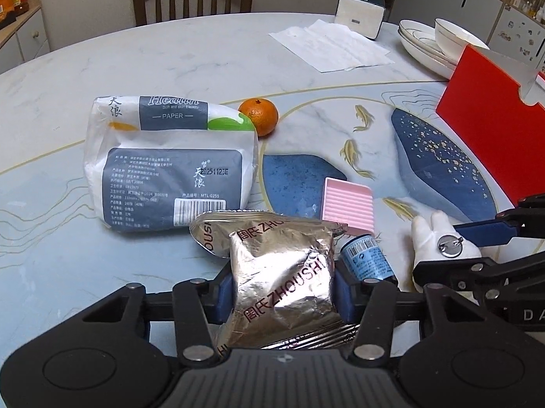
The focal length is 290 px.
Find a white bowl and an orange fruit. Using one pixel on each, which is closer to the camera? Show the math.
White bowl: at (453, 39), depth ≈ 37.1 cm
Orange fruit: at (262, 112), depth ≈ 24.2 cm
Comparison: 24.2 < 37.1
Closer: orange fruit
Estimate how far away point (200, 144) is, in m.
0.183
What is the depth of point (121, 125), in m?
0.163
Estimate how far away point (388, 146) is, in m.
0.280
